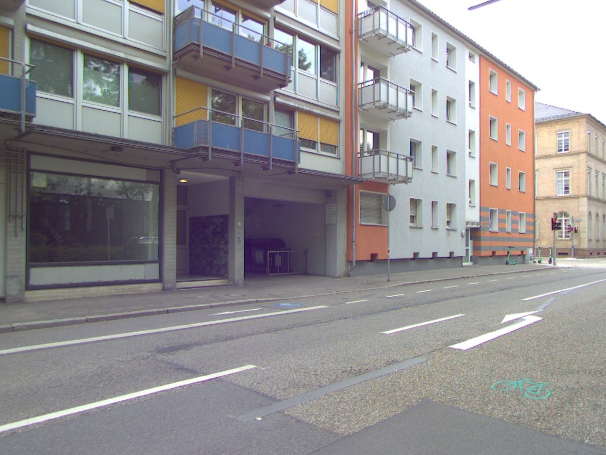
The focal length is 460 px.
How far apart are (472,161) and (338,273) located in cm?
1410

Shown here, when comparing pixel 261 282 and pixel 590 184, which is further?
pixel 590 184

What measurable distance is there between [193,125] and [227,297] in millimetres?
4467

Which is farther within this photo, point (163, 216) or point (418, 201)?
point (418, 201)

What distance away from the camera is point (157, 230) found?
501 inches

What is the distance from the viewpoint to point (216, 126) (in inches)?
494

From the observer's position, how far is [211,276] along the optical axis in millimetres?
14421

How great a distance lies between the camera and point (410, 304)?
36.3 feet

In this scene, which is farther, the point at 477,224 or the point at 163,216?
the point at 477,224

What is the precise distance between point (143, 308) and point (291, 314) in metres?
3.22

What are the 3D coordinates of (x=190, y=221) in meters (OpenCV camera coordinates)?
(-4.02, -0.21, 16.18)

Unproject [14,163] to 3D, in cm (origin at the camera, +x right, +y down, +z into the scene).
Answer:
(-647, -138, 987)

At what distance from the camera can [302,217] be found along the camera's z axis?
19986 millimetres

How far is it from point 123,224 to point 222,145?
4.18 meters

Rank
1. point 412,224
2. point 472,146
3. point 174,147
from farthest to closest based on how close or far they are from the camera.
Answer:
point 472,146, point 412,224, point 174,147

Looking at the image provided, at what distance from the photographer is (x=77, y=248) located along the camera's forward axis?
16547 mm

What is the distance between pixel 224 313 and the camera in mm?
9651

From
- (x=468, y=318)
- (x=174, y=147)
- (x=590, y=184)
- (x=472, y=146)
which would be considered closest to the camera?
(x=468, y=318)

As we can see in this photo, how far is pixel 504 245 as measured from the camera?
3183 cm

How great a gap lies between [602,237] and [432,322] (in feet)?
187

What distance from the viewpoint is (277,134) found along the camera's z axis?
14.3m

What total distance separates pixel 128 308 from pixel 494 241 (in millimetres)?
26140

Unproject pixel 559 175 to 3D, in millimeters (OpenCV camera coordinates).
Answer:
(25974, -5057, 50248)
